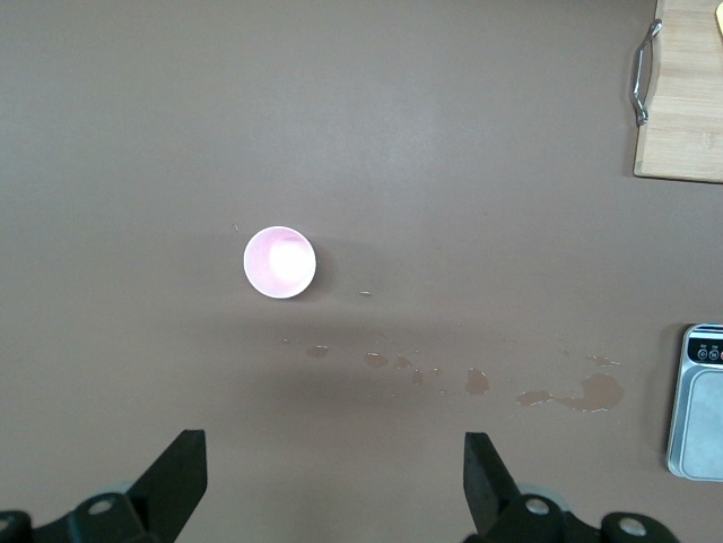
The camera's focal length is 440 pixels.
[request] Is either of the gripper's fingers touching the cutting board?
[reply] No, neither is.
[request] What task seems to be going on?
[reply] Possibly cleaning up a spill
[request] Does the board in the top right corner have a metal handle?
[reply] Yes, it has a metal handle on its left edge.
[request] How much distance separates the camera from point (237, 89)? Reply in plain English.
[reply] Point (237, 89) sits 52.1 cm from the camera.
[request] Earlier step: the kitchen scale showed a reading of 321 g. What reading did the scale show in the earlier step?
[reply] The scale showed 321 g.
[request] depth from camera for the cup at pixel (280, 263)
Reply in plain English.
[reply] Relative to the camera, the cup at pixel (280, 263) sits at a depth of 53.9 cm.
